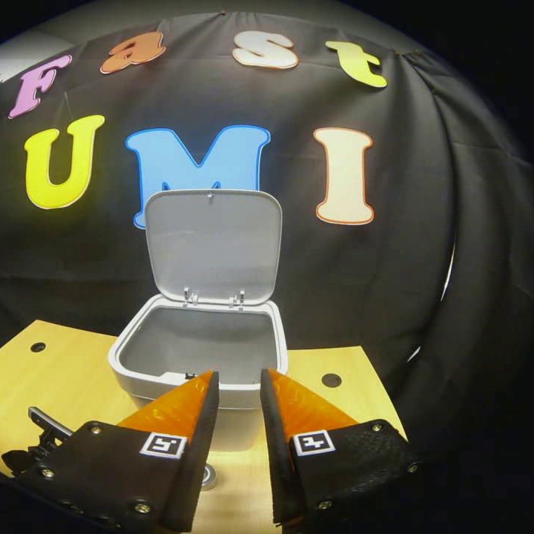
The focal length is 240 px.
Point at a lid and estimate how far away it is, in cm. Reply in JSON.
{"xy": [213, 227], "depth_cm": 31.9}
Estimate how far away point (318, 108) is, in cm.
45.9
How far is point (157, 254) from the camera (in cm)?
33.7
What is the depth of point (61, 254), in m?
0.55
